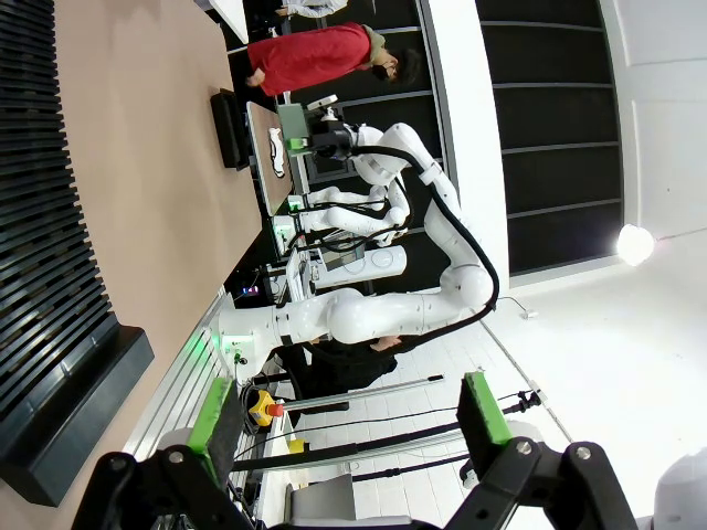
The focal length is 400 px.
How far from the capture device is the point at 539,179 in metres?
4.898

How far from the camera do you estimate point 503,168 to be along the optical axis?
189.55 inches

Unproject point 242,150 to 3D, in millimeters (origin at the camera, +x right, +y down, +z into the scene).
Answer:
(-270, -294, 924)

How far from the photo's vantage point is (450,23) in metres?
3.951

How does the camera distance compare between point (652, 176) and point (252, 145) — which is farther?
point (652, 176)

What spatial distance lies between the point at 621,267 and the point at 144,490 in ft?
21.313

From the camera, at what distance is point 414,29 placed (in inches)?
162.96

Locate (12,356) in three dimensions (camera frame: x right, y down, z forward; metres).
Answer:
(-0.198, 0.049, 0.168)

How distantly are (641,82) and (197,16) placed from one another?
223.59 inches

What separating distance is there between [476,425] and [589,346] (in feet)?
14.947

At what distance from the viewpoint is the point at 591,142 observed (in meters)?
4.761

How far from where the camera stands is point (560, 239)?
5.229m

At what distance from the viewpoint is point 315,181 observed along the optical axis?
4.905m

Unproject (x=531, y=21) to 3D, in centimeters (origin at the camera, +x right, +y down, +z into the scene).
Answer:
(232.6, -324.5, 412.8)

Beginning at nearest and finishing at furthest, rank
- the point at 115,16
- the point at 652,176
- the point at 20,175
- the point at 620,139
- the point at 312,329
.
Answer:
1. the point at 20,175
2. the point at 115,16
3. the point at 312,329
4. the point at 652,176
5. the point at 620,139

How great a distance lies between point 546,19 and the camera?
13.498 feet

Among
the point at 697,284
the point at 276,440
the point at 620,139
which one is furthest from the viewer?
the point at 620,139

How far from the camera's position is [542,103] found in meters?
4.531

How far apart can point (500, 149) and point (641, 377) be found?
3.076 m

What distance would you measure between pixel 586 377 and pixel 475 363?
1204 millimetres

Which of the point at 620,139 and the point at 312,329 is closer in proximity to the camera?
the point at 312,329

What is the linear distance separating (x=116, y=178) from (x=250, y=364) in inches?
28.47

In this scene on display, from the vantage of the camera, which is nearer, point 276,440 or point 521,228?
point 276,440
